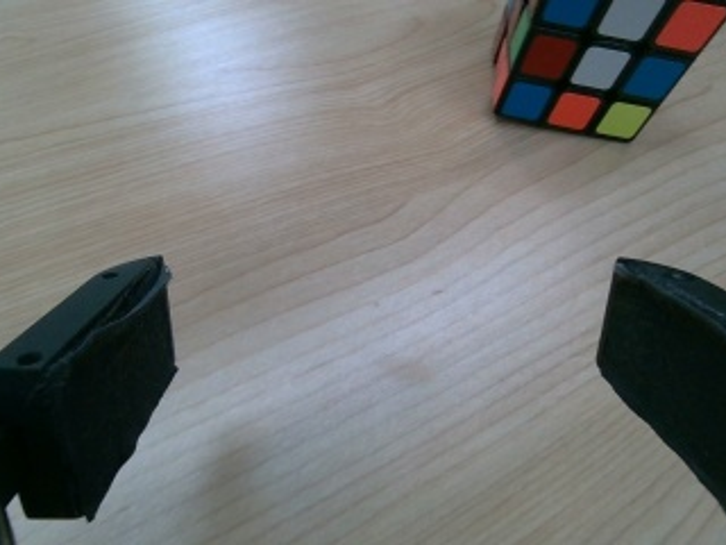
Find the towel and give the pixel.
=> can't see any towel
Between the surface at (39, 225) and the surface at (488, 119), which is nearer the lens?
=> the surface at (39, 225)
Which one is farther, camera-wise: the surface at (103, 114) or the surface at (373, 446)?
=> the surface at (103, 114)
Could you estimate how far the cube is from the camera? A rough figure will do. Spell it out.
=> seven inches
